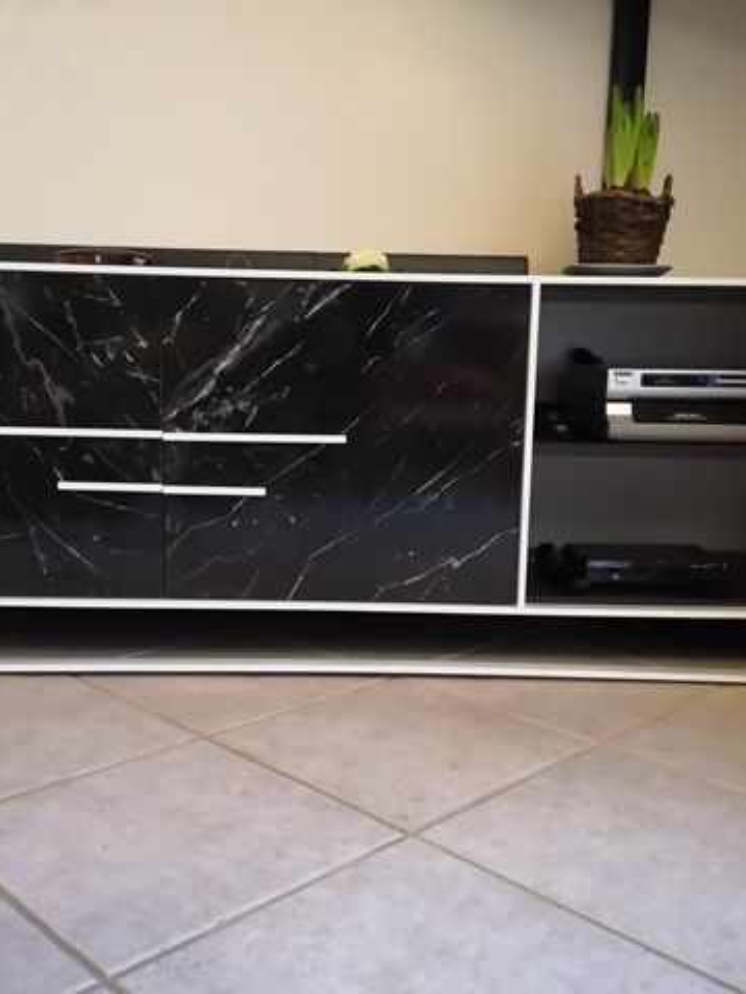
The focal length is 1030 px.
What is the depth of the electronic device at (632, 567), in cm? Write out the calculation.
Edges: (535, 566), (731, 569)
True size ≈ 30.9 cm
Size in the image = √((731 − 535)² + (569 − 566)²) = 196 px
Distance = focal length × true size ÷ size in the image = 1030 × 30.9 ÷ 196 = 162.4 cm
